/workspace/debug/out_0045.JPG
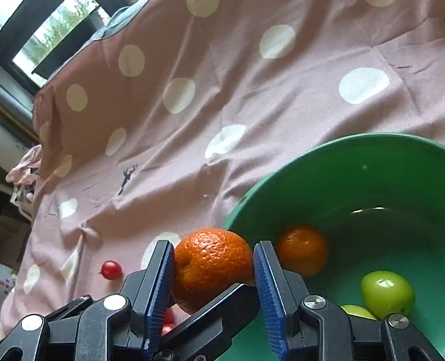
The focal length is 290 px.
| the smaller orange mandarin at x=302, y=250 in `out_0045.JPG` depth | 21.0 centimetres. |
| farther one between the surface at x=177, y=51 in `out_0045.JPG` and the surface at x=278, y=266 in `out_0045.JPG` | The surface at x=177, y=51 in `out_0045.JPG`. |
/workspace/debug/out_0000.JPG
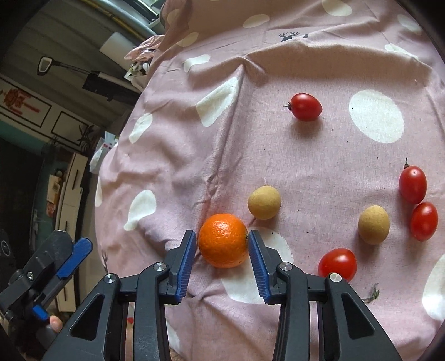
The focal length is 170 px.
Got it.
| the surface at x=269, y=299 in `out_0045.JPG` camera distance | 8.6 centimetres. |
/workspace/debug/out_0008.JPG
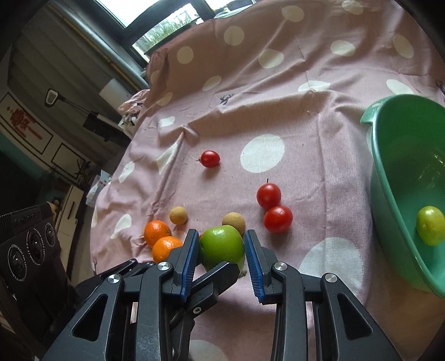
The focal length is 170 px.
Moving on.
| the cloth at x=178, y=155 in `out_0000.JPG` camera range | 20.8 centimetres. |
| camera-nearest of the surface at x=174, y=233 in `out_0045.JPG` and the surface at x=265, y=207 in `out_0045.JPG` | The surface at x=265, y=207 in `out_0045.JPG`. |
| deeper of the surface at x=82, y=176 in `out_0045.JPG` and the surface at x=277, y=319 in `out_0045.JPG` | The surface at x=82, y=176 in `out_0045.JPG`. |
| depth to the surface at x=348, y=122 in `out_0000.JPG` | 12.2 centimetres. |
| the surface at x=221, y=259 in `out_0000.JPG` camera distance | 11.5 centimetres. |
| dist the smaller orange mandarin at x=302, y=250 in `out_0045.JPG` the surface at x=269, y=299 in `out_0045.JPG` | 13.3 centimetres. |
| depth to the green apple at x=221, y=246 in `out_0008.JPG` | 10.7 centimetres. |
